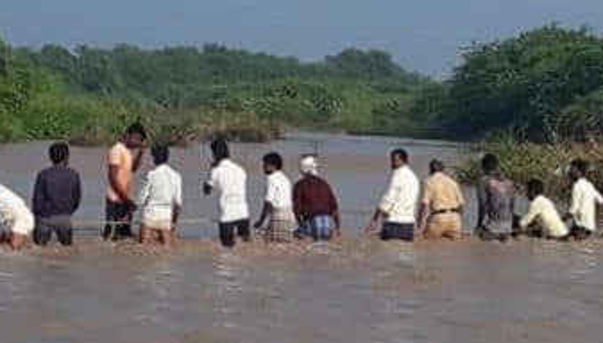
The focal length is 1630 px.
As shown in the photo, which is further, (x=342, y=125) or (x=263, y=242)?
(x=342, y=125)

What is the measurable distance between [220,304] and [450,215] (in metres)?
6.78

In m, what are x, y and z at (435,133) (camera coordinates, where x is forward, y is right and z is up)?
(66.06, 5.44, 1.56)

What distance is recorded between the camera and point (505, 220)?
1696cm

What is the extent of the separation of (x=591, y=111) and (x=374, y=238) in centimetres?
2497

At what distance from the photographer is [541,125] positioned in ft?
165

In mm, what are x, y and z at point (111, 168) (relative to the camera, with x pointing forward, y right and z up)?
(15946, -1836, 22)

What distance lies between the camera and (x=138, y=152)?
1664 centimetres

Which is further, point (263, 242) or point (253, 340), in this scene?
point (263, 242)

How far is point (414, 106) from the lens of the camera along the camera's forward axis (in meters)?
71.9

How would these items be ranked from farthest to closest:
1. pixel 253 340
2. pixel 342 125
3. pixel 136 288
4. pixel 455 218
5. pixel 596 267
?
pixel 342 125
pixel 455 218
pixel 596 267
pixel 136 288
pixel 253 340

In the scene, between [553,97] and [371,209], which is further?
[553,97]

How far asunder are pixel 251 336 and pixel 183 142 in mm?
38432

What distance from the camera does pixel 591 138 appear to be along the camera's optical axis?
90.0ft

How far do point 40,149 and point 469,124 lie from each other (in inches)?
924

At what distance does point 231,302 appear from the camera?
10.6 metres

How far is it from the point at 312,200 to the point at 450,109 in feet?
158

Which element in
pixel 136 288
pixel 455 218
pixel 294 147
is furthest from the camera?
pixel 294 147

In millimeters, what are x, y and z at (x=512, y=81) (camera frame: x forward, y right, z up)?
(55687, 7216, 3091)

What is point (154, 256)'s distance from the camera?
46.3 feet

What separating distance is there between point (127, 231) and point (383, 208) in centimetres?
255

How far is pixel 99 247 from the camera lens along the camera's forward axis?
48.3 ft

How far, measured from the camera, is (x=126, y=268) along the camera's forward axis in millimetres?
12947
